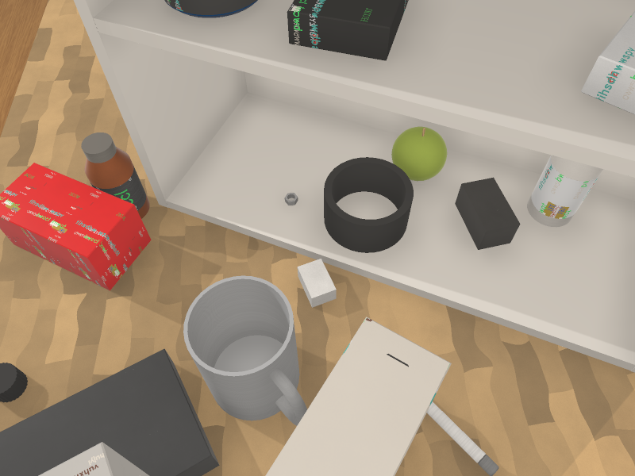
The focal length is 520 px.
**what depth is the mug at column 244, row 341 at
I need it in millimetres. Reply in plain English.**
The mug at column 244, row 341 sits 501mm from the camera.

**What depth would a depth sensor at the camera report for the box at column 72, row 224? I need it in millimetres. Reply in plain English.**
As far as I can tell, the box at column 72, row 224 is 509mm from the camera.

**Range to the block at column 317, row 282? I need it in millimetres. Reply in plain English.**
The block at column 317, row 282 is at a depth of 520mm.

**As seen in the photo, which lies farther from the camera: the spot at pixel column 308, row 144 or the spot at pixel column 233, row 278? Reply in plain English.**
In terms of distance to the camera, between the spot at pixel column 308, row 144 and the spot at pixel column 233, row 278 the larger belongs to the spot at pixel column 308, row 144.

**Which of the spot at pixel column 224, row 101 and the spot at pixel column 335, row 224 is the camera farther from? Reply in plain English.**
Ranking the spot at pixel column 224, row 101 and the spot at pixel column 335, row 224 by depth, the farther comes out as the spot at pixel column 224, row 101.

